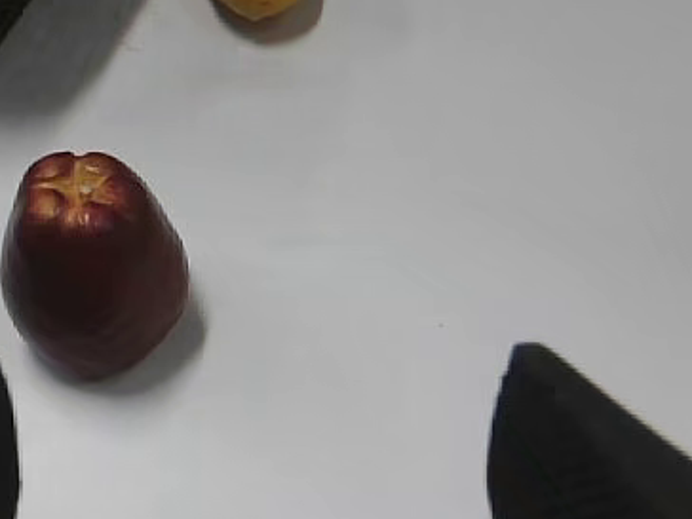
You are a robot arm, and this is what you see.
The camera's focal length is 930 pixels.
the apple, width
a: 24.7 centimetres
b: 47.3 centimetres
c: 12.9 centimetres
d: 6.8 centimetres
d
